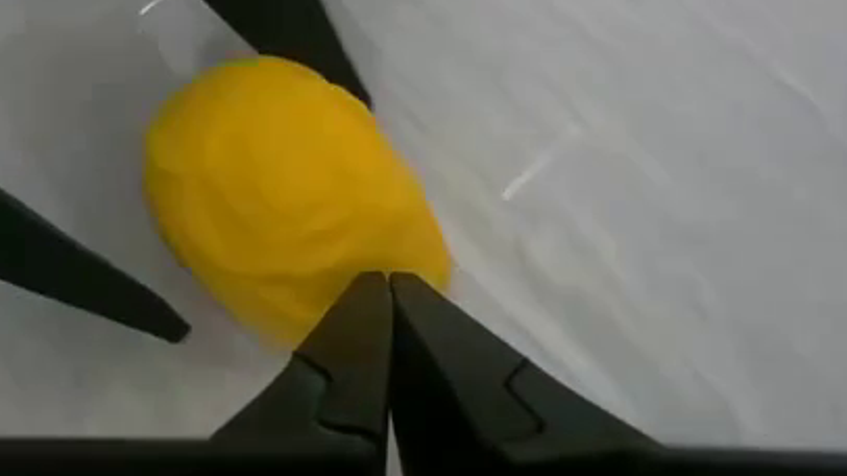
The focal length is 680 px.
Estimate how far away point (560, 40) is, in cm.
16.7
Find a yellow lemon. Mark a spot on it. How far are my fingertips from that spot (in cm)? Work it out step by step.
Where the fingertips would meet: at (393, 294), depth ≈ 10.9 cm
Yellow lemon: at (291, 209), depth ≈ 11.0 cm
Ahead = object depth - fingertip depth = 11.0 - 10.9 = 0.1 cm
Right of the fingertips ≈ -1.7 cm
Down from the fingertips ≈ -1.4 cm
Distance = sqrt(ahead^2 + right^2 + down^2) = sqrt(0.1^2 + (-1.7)^2 + (-1.4)^2) = 2.2 cm
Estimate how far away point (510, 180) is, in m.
0.155
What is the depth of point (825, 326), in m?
0.133
